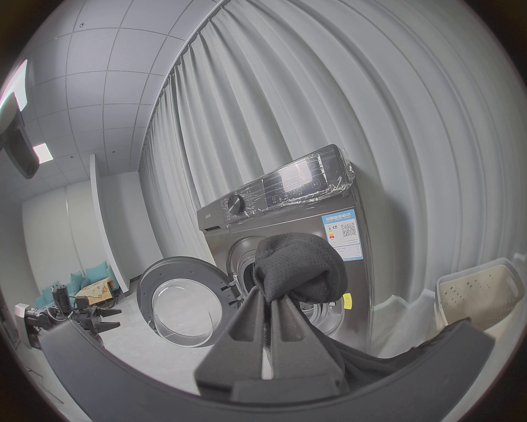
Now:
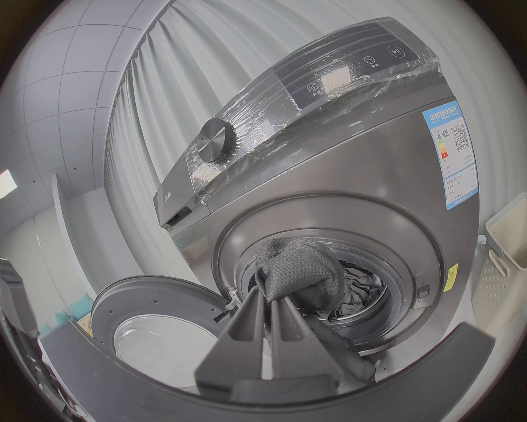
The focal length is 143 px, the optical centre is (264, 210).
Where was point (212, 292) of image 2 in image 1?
[223, 273]
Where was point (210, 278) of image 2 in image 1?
[224, 265]
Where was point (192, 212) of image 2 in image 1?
[220, 229]
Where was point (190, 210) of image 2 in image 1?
[220, 228]
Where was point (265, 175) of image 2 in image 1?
[255, 225]
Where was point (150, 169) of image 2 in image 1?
[187, 172]
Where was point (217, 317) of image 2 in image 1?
[223, 288]
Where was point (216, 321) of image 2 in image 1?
[222, 289]
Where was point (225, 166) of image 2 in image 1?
[239, 217]
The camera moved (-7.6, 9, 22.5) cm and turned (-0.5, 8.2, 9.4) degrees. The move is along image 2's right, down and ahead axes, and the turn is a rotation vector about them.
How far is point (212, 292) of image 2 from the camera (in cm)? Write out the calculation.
Same point in image 1: (223, 273)
Lens distortion: too large to triangulate
Estimated depth ~ 30.4 cm
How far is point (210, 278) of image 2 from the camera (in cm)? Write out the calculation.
Same point in image 1: (224, 265)
Lens distortion: too large to triangulate
Estimated depth ~ 32.7 cm
